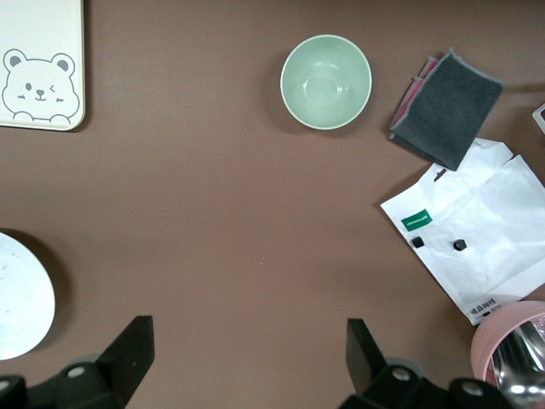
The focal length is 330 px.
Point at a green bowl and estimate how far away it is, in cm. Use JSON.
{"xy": [326, 72], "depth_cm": 47.2}
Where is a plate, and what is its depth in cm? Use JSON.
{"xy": [27, 296], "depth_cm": 53.7}
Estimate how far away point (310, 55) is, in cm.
45.1
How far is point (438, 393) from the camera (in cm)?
10.2
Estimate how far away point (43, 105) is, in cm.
49.4
